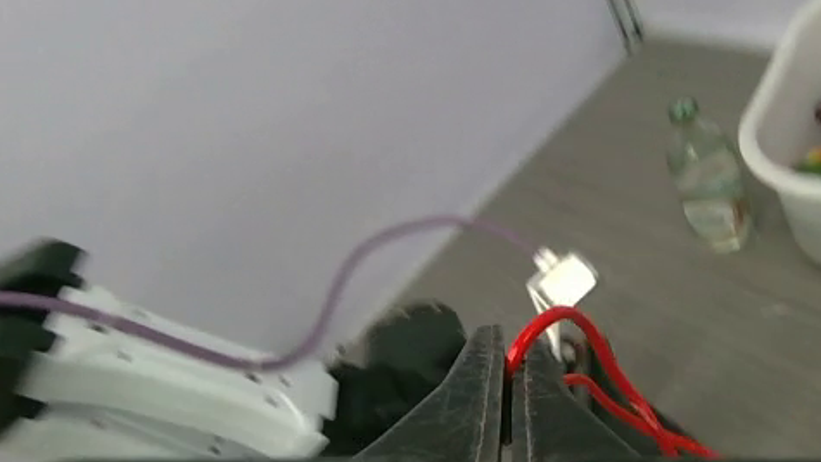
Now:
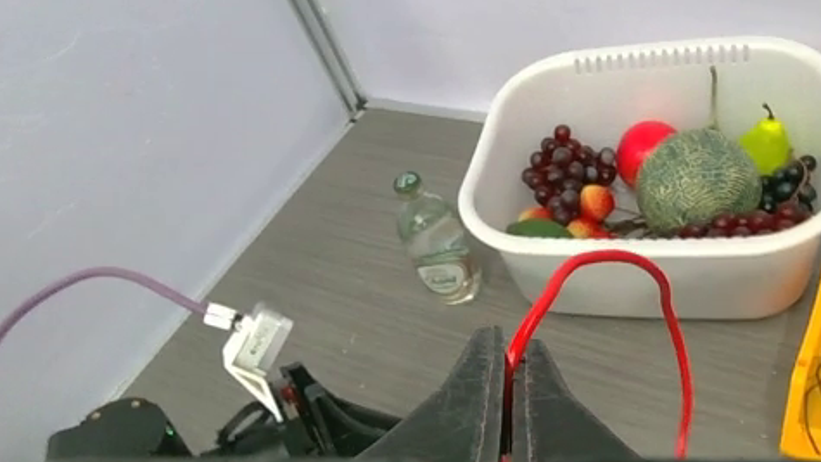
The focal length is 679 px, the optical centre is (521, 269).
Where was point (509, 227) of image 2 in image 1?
[794, 166]
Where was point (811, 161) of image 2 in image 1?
out of view
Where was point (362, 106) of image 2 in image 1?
[638, 34]
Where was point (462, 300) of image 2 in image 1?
[728, 247]
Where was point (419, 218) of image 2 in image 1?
[691, 150]
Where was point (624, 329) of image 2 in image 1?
out of view
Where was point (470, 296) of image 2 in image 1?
[738, 244]
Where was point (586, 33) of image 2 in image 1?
out of view
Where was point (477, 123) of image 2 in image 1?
[766, 52]
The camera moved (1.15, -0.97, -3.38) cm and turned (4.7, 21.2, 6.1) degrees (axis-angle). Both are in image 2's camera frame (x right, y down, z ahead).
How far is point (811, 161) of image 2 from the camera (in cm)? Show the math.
Same point in image 1: out of view, so can't triangulate
Estimated depth ≈ 64.1 cm
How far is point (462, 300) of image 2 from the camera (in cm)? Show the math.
Same point in image 1: (728, 247)
Lens distortion: small
Without the rotation = (728, 247) rotated by (-4.7, -21.2, -6.1) degrees = (471, 295)
Disparity in x = 471 - 462 = 9 px, too small to triangulate
Estimated depth ≈ 73.6 cm
